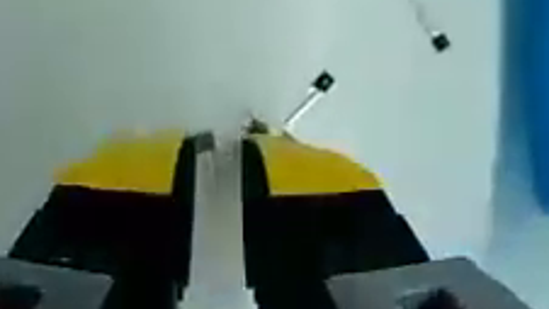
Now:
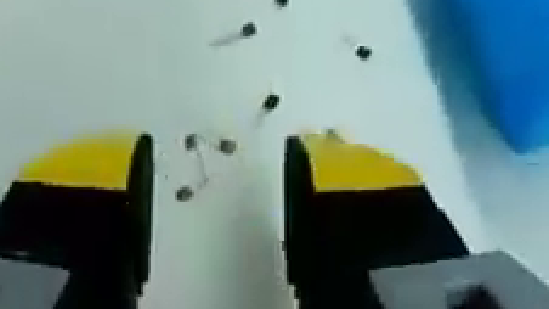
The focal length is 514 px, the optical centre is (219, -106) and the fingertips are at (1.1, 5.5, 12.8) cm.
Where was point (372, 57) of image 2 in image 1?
[449, 51]
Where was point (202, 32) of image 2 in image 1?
out of view
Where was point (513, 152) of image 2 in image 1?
[541, 206]
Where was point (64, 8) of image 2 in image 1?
out of view
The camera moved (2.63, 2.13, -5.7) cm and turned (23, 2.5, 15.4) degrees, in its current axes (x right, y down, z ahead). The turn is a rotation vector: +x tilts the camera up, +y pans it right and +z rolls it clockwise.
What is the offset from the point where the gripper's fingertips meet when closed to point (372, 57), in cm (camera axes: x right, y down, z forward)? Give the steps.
In image 1: (449, 51)
Lens distortion: large, but it has little effect on this depth
Corrected for the turn = (449, 51) rotated by (-23, -2.5, -15.4) degrees = (537, 228)
Disparity in y = 228 − 57 = 171 px
Pixels from centre = 228 − (-106) = 334 px
Depth = (focal length × move down − pixels from centre × move ahead) / disparity = (514 × 2.13 − 334 × (-5.7)) / 171 = (1094.82 − (-1903.8)) / 171 = 2998.62 / 171 = 17.5 cm
Right of the camera ≈ 5.6 cm
Down from the camera ≈ 5.9 cm
Offset = (right, down, depth) − fingertips = (5.6, 5.9, 17.5) − (1.1, 5.5, 12.8) = (4.5, 0.4, 4.7) cm
Is that point where the fingertips would close? no
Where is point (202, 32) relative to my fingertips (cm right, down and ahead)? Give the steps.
In image 1: out of view, so can't triangulate
Depth by eye ≈ 19.1 cm
Right of the camera ≈ -0.6 cm
Down from the camera ≈ 5.3 cm
Offset = (right, down, depth) − fingertips = (-0.6, 5.3, 19.1) − (1.1, 5.5, 12.8) = (-1.7, -0.2, 6.3) cm
Is that point where the fingertips would close? no
